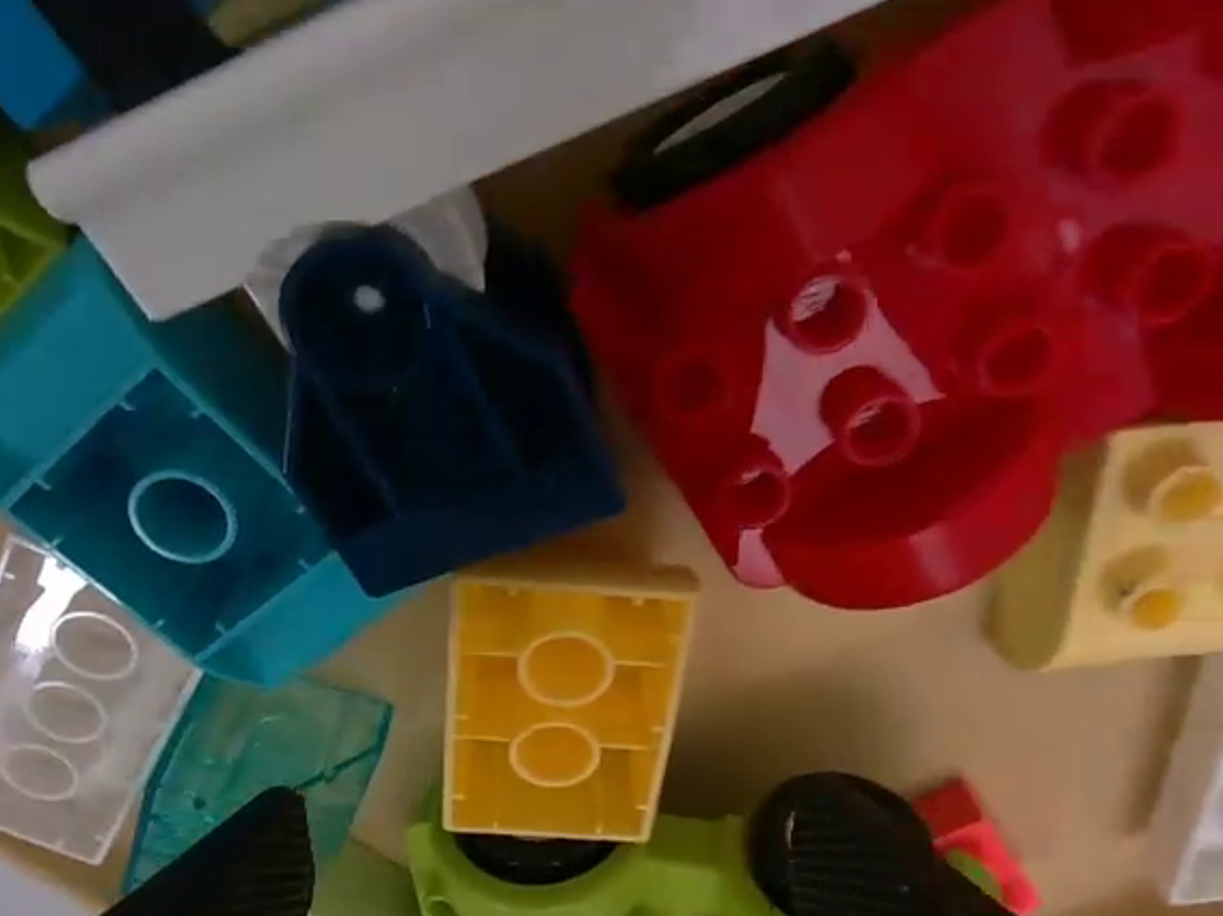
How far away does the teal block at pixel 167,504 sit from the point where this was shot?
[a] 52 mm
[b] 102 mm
b
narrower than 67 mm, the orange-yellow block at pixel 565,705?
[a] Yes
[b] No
a
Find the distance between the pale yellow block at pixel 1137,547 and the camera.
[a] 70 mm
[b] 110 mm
b
